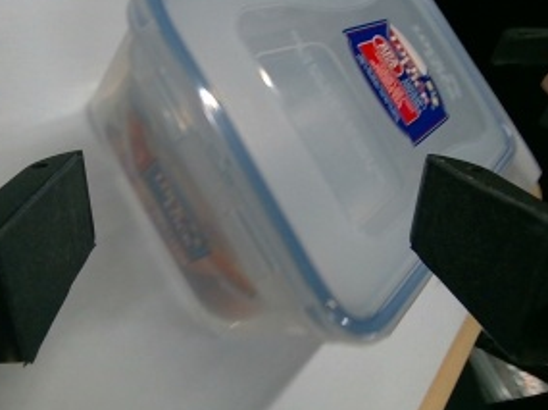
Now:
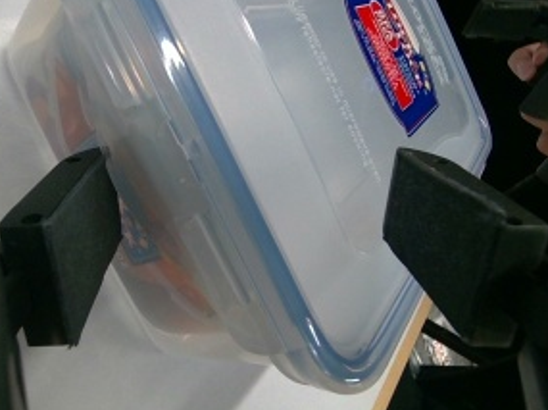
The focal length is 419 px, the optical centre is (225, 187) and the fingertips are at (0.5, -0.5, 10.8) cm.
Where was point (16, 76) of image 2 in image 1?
[98, 123]
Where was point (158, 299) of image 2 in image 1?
[211, 288]
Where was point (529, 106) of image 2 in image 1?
out of view
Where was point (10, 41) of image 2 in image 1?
[93, 97]
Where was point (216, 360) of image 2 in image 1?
[264, 347]
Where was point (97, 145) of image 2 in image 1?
[158, 169]
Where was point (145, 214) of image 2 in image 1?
[198, 217]
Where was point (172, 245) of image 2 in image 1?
[218, 238]
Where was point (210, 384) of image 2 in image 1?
[261, 366]
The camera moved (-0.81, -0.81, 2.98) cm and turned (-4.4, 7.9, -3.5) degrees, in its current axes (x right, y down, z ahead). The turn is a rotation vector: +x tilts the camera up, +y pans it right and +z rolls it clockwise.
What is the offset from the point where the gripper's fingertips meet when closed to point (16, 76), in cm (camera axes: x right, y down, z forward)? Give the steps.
Same point in image 1: (98, 123)
Lens distortion: small
Without the rotation = (98, 123) rotated by (4.4, -7.9, 3.5) degrees = (35, 75)
Shift in x = 35 − 16 = 19 px
Pixels from centre = 35 − 225 = -190 px
Depth = (focal length × move right − pixels from centre × move ahead) / shift = (419 × (-0.81) − (-190) × 2.98) / 19 = (-339.39 − (-566.2)) / 19 = 226.81 / 19 = 11.9 cm
Right of the camera = (x − centre x) × depth / focal length = (16 − 225) × 11.9 / 419 = -5.9 cm
Down from the camera = (y − centre y) × depth / focal length = (76 − 187) × 11.9 / 419 = -3.2 cm
From the fingertips = (right, down, depth) − fingertips = (-5.9, -3.2, 11.9) − (0.5, -0.5, 10.8) = (-6.4, -2.7, 1.1) cm
Between the fingers? no
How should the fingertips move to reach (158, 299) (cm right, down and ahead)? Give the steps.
Same point in image 1: (211, 288)
Lens distortion: small
Without the rotation = (211, 288) rotated by (4.4, -7.9, 3.5) degrees = (148, 253)
Shift in y = 253 − 299 = -46 px
Pixels from centre = 253 − 187 = 66 px
Depth = (focal length × move down − pixels from centre × move ahead) / shift = (419 × (-0.81) − 66 × 2.98) / (-46) = (-339.39 − 196.68) / (-46) = -536.07 / (-46) = 11.7 cm
Right of the camera = (x − centre x) × depth / focal length = (158 − 225) × 11.7 / 419 = -1.9 cm
Down from the camera = (y − centre y) × depth / focal length = (299 − 187) × 11.7 / 419 = 3.1 cm
From the fingertips = (right, down, depth) − fingertips = (-1.9, 3.1, 11.7) − (0.5, -0.5, 10.8) = (-2.4, 3.6, 0.9) cm
Between the fingers? no
